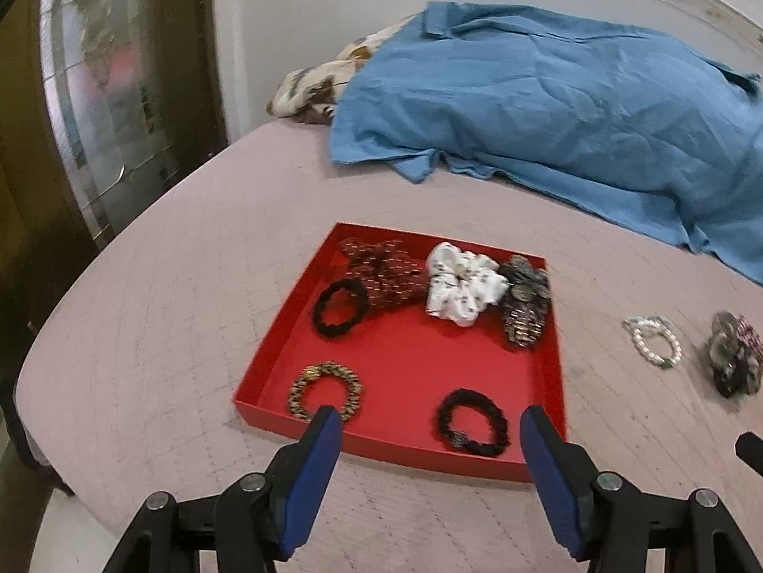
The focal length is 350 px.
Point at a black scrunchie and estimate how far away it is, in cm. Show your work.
Pixel: (462, 397)
Edges: (445, 397), (500, 453)
Apparent size = √((500 − 445)² + (453 − 397)²) = 78 px
Real size ≈ 5.9 cm
Distance from the camera = focal length × real size / apparent size = 350 × 5.9 / 78 = 26.5 cm
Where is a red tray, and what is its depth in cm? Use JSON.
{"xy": [408, 356], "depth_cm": 29.7}
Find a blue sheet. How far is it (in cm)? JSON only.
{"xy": [611, 119], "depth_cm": 46.7}
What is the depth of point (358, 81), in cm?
56.6
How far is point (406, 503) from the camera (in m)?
0.214
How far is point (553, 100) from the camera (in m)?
0.491
